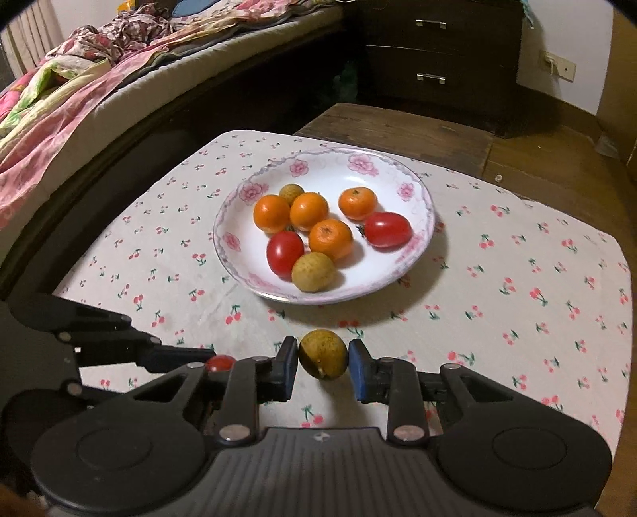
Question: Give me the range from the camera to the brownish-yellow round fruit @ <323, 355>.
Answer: Around 137 millimetres.

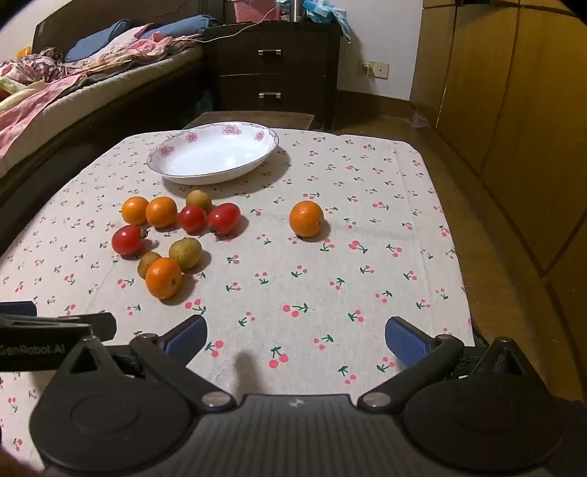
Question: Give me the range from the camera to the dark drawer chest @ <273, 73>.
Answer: Around 963 millimetres.

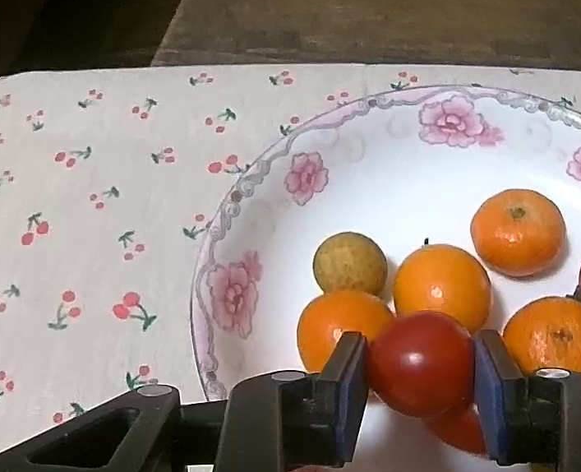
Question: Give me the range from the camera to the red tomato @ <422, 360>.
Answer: Around 141 millimetres.

